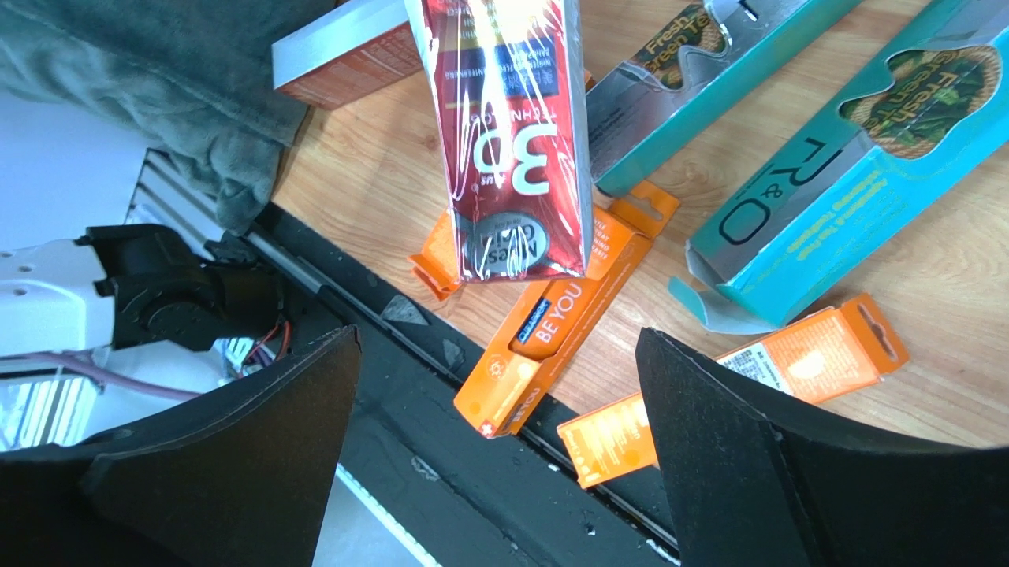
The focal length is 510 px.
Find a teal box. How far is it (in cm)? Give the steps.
Position in the image: (830, 178)
Edges: (812, 118), (912, 221)
Apparent size = √((912 - 812)² + (221 - 118)²) = 144 px
Physical size ≈ 6.5 cm
Distance from the camera = focal length · physical size / apparent size = 510 · 6.5 / 144 = 23.0 cm
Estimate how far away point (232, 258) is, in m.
0.497
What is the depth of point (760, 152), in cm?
28.1
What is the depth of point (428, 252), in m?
0.355
